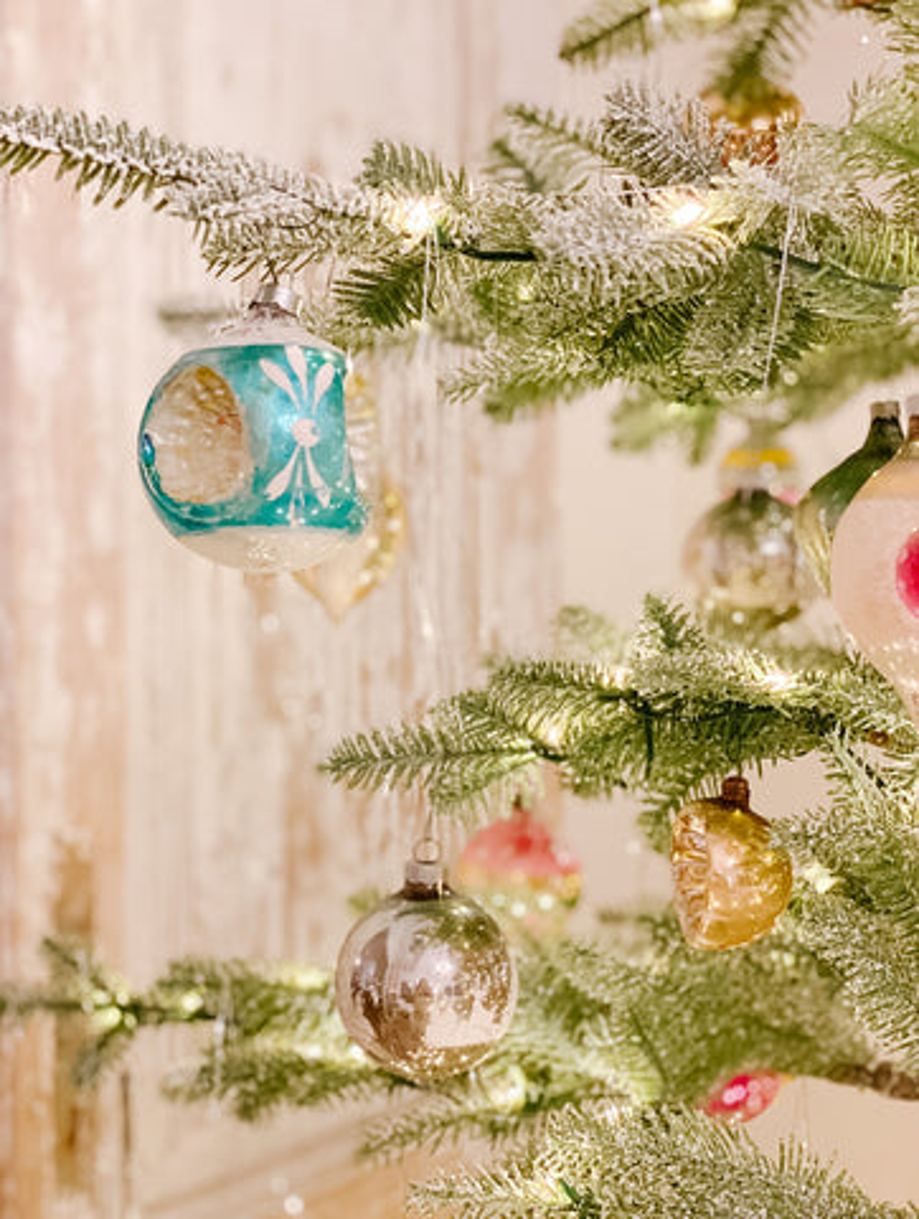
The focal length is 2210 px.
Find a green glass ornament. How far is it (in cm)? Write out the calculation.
Location: (844, 488)
Opposite edges: (806, 557), (894, 402)
Span in pixels = sqrt((894 - 806)^2 + (557 - 402)^2) = 178 px
Physical span ≈ 5.0 cm
Distance = focal length * physical span / span in pixels = 2210 * 5.0 / 178 = 62.1 cm
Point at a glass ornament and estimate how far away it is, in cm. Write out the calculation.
Location: (255, 445)
Opposite edges: (257, 570), (262, 290)
Span in pixels = sqrt((262 - 257)^2 + (570 - 290)^2) = 280 px
Physical span ≈ 7.1 cm
Distance = focal length * physical span / span in pixels = 2210 * 7.1 / 280 = 56.0 cm
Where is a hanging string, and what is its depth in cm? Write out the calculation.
Location: (780, 293)
Opposite edges: (765, 392), (793, 201)
Span in pixels = sqrt((793 - 765)^2 + (392 - 201)^2) = 193 px
Physical span ≈ 4.9 cm
Distance = focal length * physical span / span in pixels = 2210 * 4.9 / 193 = 56.1 cm
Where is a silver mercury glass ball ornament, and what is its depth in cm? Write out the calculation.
Location: (425, 979)
Opposite edges: (425, 841), (425, 1083)
Span in pixels = 1083 - 841 = 242 px
Physical span ≈ 6.9 cm
Distance = focal length * physical span / span in pixels = 2210 * 6.9 / 242 = 63.0 cm
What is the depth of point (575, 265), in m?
0.554
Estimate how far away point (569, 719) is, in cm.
64.2
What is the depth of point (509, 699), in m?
0.646
